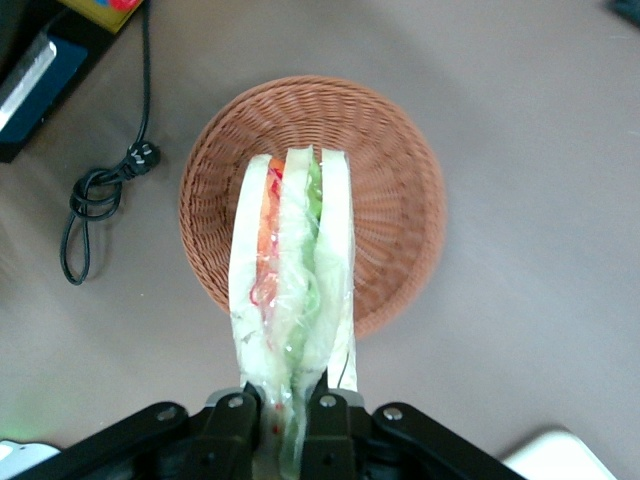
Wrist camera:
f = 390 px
the point at [307, 352]/the point at [582, 427] closer to camera = The point at [307, 352].
camera depth of the point at [186, 341] = 0.53m.
the point at [476, 188] distance from viewpoint = 0.44m.
the point at [599, 462] depth from viewpoint = 0.46m.
viewer distance to the point at [531, 49] = 0.42m.
lens-to-point at [534, 31] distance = 0.41m.
